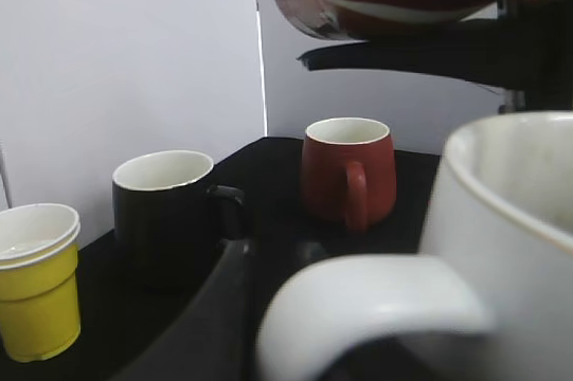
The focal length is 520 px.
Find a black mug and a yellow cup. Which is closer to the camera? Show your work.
Black mug: pixel (167, 216), depth ≈ 39.8 cm
Yellow cup: pixel (23, 279), depth ≈ 32.4 cm
Depths: 32.4 < 39.8
Closer to the camera: yellow cup
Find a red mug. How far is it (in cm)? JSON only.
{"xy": [348, 169], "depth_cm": 47.2}
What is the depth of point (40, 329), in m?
0.342
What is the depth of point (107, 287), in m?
0.424
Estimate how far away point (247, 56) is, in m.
0.730
